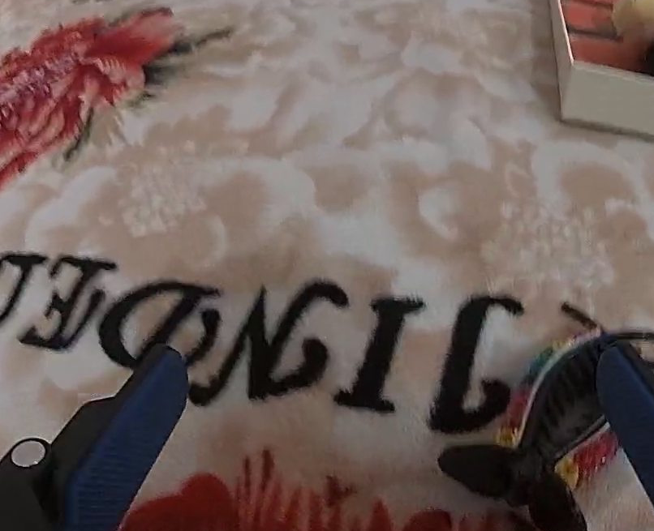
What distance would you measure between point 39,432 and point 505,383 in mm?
170

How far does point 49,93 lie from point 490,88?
32.1 centimetres

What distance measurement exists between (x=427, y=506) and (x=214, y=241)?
0.457ft

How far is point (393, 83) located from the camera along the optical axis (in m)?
0.282

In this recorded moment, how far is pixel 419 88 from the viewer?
276 millimetres

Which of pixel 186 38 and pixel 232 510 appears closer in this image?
pixel 232 510

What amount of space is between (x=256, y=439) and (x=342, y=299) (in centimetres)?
6.2

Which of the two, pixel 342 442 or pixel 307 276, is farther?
pixel 307 276

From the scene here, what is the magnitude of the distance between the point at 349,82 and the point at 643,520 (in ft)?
0.887

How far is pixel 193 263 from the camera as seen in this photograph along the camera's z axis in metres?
0.210

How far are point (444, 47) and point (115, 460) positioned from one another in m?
0.313

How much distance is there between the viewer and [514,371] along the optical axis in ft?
0.530

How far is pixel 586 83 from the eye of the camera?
0.223 meters

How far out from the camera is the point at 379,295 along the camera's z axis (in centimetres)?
18.9

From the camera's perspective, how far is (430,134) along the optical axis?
248mm

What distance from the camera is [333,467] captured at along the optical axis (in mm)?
144

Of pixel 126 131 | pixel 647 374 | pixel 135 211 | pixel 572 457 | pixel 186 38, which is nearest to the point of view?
pixel 647 374

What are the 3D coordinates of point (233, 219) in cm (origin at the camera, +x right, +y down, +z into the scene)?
(-4.2, -2.0, 22.4)

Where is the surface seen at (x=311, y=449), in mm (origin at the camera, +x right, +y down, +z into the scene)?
(-6, 57, 148)

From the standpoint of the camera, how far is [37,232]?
23.2 centimetres

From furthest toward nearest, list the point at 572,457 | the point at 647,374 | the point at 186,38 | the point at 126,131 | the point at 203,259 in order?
the point at 186,38, the point at 126,131, the point at 203,259, the point at 572,457, the point at 647,374

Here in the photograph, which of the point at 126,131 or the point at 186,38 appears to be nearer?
the point at 126,131

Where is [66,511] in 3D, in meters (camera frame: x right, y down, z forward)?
(-0.042, 0.040, 0.065)
